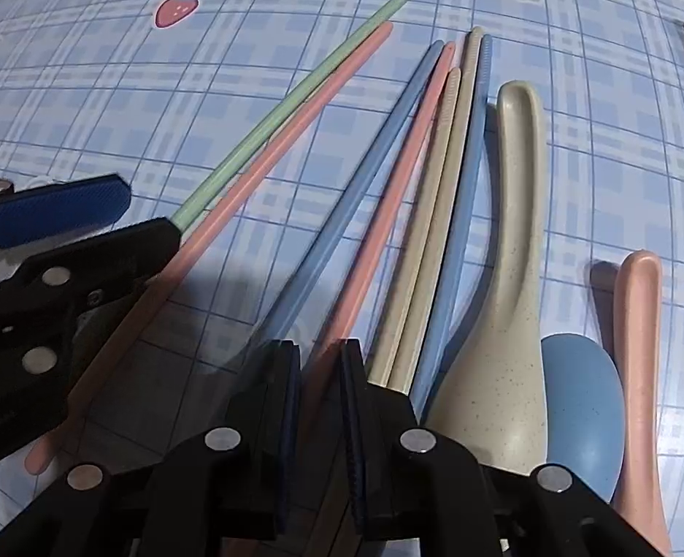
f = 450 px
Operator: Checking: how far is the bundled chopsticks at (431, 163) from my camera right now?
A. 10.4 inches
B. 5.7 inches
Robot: B
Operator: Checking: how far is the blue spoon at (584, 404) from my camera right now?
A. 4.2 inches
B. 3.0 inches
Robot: A
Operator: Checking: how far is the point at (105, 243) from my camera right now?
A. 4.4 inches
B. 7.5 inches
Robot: A
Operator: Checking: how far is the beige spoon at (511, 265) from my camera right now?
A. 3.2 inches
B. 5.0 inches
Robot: B
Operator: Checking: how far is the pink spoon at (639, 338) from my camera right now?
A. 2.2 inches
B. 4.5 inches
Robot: B
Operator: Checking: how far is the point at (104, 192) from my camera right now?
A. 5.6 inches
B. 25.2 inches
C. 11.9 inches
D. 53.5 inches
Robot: A
